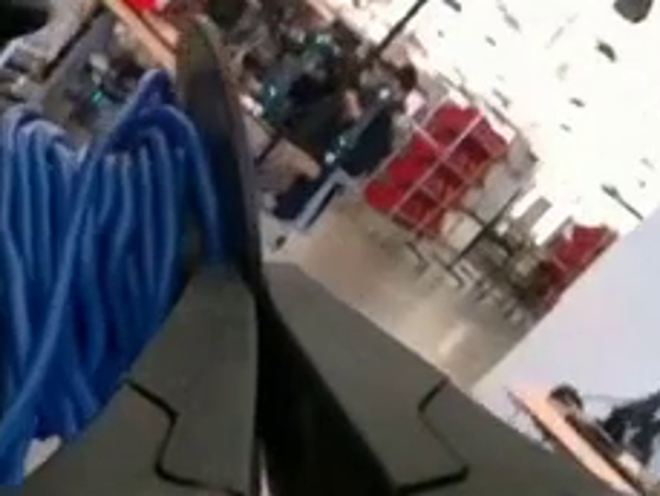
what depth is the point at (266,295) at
9.3 centimetres
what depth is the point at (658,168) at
521.2 centimetres
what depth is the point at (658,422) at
310.3 centimetres
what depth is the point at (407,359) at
8.1 centimetres
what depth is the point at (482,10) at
516.7 centimetres
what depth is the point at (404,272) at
551.3 centimetres
